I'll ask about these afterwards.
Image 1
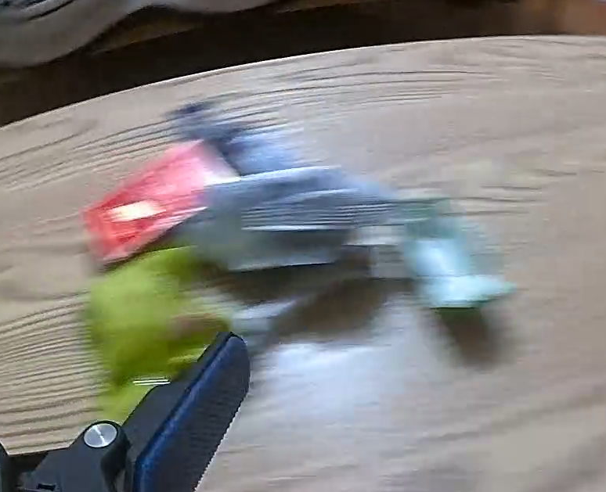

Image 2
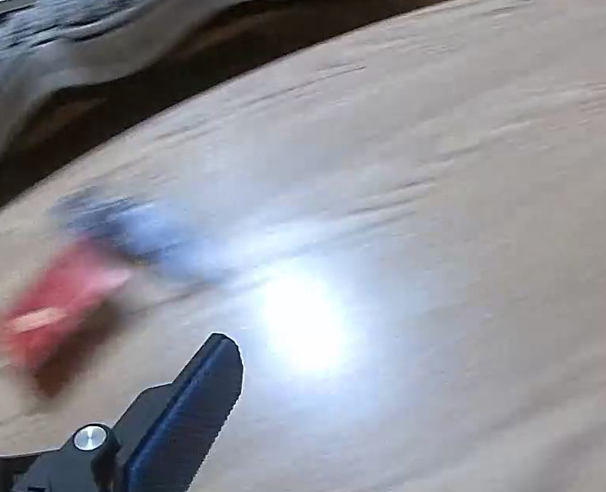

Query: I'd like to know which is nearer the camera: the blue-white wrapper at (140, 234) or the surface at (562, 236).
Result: surface at (562, 236)
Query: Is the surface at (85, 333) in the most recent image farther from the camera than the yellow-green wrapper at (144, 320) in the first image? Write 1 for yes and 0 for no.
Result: 1
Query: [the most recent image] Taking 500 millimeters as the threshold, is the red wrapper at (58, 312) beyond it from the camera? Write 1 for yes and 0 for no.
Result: 0
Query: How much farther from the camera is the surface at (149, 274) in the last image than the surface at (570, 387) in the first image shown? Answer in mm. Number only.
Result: 79
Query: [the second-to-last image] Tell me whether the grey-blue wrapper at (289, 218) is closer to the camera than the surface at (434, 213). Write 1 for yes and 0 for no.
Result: 1
